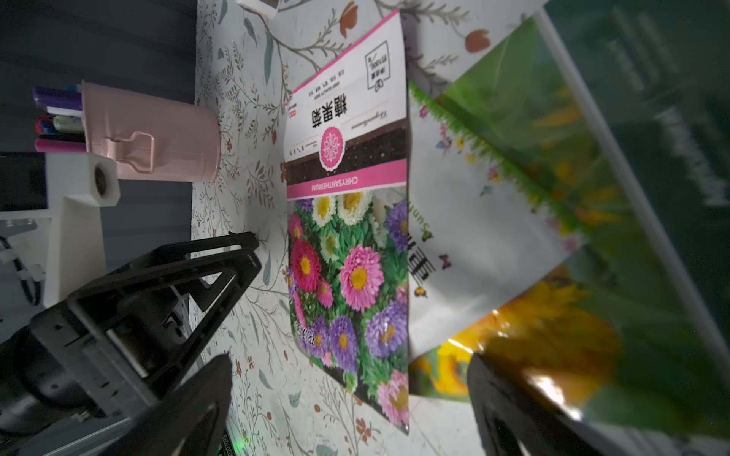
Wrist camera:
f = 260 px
Question: Next: the spot at pixel [529, 227] or the pink cup at [157, 137], which is closer to the camera?
Answer: spot at pixel [529, 227]

Question: distance camera the spot at pixel [343, 198]
Use millimeters. No need to be exact. Digits only.
Answer: 151

Question: Given the sunflower packet at [473, 236] and the spot at pixel [149, 234], return the one closer to the camera.
Answer: sunflower packet at [473, 236]

Question: Which is further into the scene, the spot at pixel [298, 257] or the spot at pixel [532, 340]?
Answer: spot at pixel [298, 257]

Question: Which of the spot at pixel [105, 321] and the spot at pixel [78, 126] is the camera farther from?
Answer: spot at pixel [78, 126]

Question: distance from the spot at pixel [105, 321] to the pink cup at [157, 137]? Use millimeters. No need to be exact. Digits only.
Answer: 214

